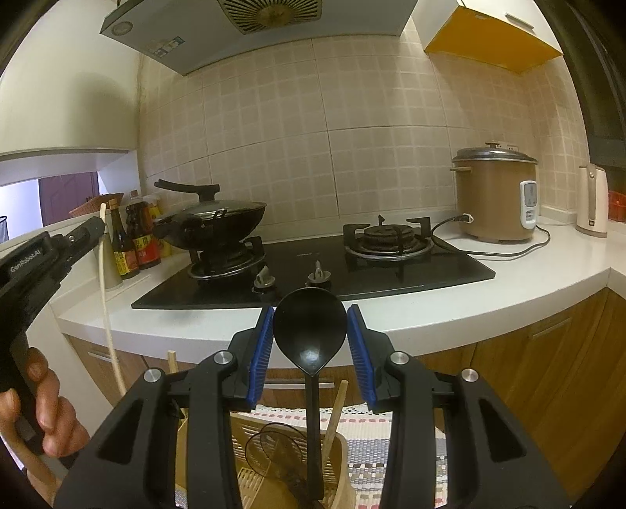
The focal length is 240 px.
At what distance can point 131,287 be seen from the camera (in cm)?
55.2

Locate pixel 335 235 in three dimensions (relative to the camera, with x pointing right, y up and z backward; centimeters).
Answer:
(7.8, 6.0, -78.0)

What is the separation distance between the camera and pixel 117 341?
333 mm

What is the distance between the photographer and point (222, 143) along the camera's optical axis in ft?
2.581

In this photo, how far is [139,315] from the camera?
0.379 metres

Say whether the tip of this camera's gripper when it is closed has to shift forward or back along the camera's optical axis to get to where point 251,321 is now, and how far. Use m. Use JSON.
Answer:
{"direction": "forward", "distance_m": 0.207}

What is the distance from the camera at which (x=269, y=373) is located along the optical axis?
30.5 cm

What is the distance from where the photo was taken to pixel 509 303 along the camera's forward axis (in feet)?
0.828

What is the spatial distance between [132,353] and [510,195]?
0.916m

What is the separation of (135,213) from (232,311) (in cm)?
65.7

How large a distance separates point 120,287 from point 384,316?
2.374 feet

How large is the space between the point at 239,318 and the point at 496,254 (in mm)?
504

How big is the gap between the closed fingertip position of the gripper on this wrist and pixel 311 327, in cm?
1.7

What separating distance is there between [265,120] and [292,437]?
0.880 meters

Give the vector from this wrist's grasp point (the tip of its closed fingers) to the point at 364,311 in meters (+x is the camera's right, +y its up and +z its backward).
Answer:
(0.071, -0.042, -0.192)

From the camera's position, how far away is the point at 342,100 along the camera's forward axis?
713 mm

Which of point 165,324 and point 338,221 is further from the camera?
point 338,221

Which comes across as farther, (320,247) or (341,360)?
(320,247)

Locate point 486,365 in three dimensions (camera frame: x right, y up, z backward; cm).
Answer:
(30.2, -19.3, -30.4)

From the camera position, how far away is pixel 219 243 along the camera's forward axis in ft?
1.727

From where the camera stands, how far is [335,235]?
78.3 centimetres

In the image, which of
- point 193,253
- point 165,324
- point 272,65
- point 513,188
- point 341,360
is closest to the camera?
point 341,360

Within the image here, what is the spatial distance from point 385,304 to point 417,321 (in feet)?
0.197

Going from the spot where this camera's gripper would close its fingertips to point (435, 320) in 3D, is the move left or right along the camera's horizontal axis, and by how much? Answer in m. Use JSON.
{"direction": "right", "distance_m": 0.155}

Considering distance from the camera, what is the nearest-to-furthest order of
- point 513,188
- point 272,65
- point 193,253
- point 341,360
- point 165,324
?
point 341,360 → point 165,324 → point 513,188 → point 193,253 → point 272,65

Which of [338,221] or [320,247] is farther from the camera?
[338,221]

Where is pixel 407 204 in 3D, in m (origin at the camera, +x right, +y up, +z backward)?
(0.341, 0.179, -0.803)
